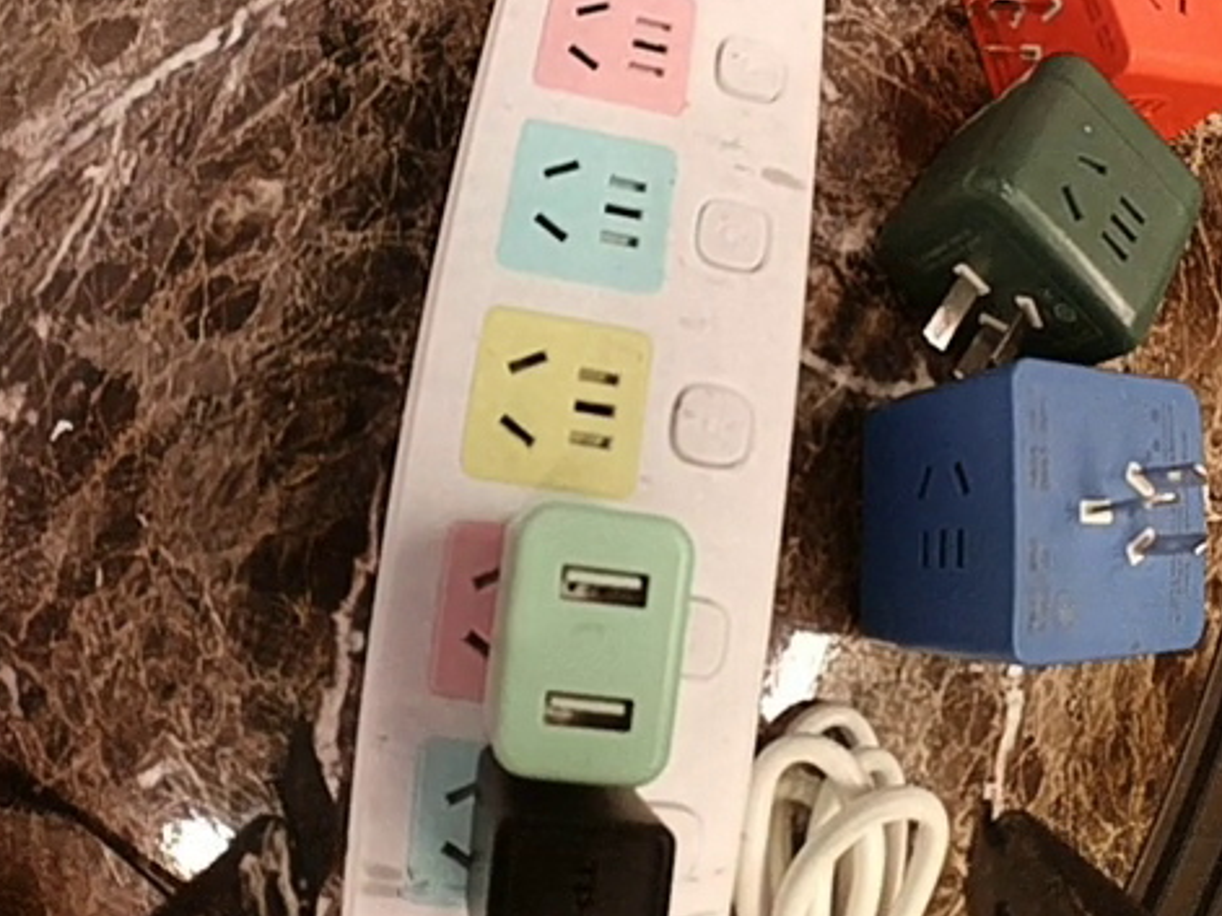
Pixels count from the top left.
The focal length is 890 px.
In a coordinate system for this image where y increases upward, would the long white plastic power strip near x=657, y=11 get a lower y value than the mint green plug?
(A) yes
(B) no

B

With +z pointing forward from the camera, does the mint green plug have the lesser z coordinate compared with the long white plastic power strip?
(A) no
(B) yes

B

Suppose both were swapped for identical balls at the same spots. Which ball would appear tinier, the mint green plug or the long white plastic power strip?
(A) the long white plastic power strip
(B) the mint green plug

A

Which of the black adapter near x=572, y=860 or the mint green plug has the larger y coordinate if y increases downward in the image?
(A) the mint green plug
(B) the black adapter

B

